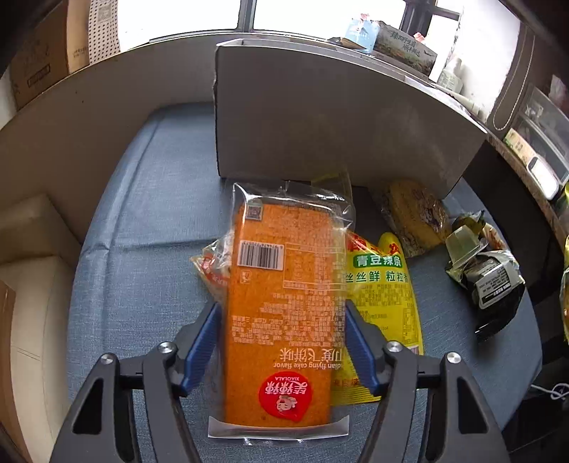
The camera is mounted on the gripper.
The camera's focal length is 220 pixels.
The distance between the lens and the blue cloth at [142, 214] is 16 cm.
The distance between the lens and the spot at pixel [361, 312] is 12 cm.
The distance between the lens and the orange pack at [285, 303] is 10 cm.
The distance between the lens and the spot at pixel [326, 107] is 14 cm.
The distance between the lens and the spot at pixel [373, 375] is 6 cm.
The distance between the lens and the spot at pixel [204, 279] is 13 cm.
